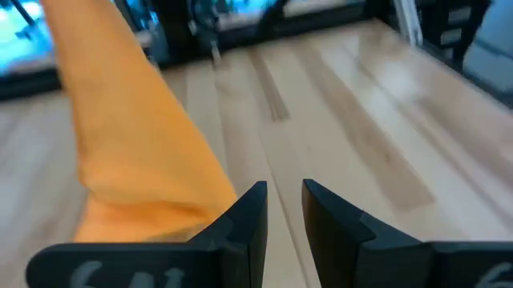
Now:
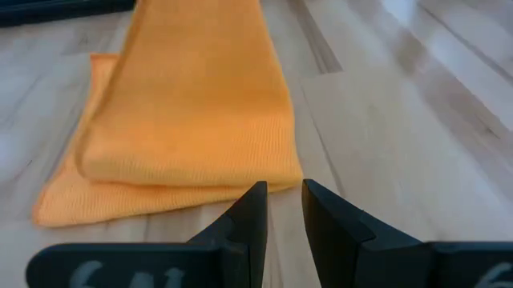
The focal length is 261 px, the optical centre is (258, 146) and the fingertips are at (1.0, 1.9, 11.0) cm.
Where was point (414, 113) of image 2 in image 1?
[340, 150]
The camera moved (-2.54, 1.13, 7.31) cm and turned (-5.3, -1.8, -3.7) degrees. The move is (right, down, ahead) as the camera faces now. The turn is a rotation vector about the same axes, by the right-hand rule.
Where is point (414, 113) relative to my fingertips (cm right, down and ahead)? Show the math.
Same point in image 1: (340, 150)
Lens distortion: small
With the camera's turn undone = (340, 150) rotated by (5.3, 1.8, 3.7) degrees = (350, 131)
Shift in x = 350 − 414 = -64 px
Pixels from centre = 350 − 258 = 92 px
Depth = (focal length × move right − pixels from centre × move ahead) ÷ shift = (261 × (-2.54) − 92 × 7.31) ÷ (-64) = (-662.94 − 672.52) ÷ (-64) = -1335.46 ÷ (-64) = 20.9 cm
Right of the camera = (x − centre x) × depth ÷ focal length = (414 − 258) × 20.9 ÷ 261 = 12.5 cm
Down from the camera = (y − centre y) × depth ÷ focal length = (113 − 146) × 20.9 ÷ 261 = -2.6 cm
Offset = (right, down, depth) − fingertips = (12.5, -2.6, 20.9) − (1.0, 1.9, 11.0) = (11.5, -4.5, 9.9) cm
Between the fingers? no
